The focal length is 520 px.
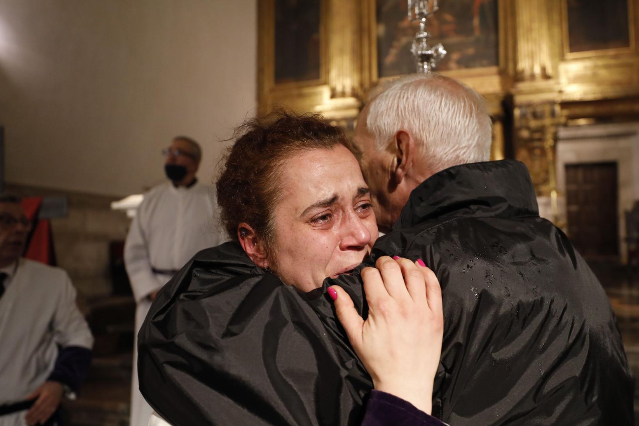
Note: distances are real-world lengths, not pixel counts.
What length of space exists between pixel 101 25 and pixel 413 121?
245 inches

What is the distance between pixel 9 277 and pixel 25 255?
0.82 metres

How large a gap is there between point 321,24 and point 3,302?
416 inches

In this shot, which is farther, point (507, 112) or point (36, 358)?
point (507, 112)

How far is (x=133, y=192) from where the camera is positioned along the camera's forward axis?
6.98 meters

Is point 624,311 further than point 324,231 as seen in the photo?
Yes

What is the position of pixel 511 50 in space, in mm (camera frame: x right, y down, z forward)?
(3891, -3276, 10352)

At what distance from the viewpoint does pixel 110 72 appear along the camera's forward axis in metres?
6.58

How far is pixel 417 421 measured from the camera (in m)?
0.79

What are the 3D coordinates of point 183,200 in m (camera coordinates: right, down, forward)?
(-1.04, -0.10, 4.03)

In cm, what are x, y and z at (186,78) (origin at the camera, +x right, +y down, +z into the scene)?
(-219, -221, 860)

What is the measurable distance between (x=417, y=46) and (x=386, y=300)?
2075mm

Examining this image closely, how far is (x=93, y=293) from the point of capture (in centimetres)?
602

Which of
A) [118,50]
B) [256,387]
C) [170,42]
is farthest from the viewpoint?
[170,42]

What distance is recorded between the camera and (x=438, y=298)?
89 centimetres

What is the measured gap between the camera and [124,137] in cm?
683

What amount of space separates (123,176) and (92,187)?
65 centimetres

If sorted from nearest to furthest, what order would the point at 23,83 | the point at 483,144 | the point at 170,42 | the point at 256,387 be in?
1. the point at 256,387
2. the point at 483,144
3. the point at 23,83
4. the point at 170,42

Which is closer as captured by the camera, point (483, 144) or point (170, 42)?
point (483, 144)

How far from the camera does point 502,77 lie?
34.4 feet

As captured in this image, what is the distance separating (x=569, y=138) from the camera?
10772 millimetres

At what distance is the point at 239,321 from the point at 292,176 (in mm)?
399

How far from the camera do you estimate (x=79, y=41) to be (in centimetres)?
602
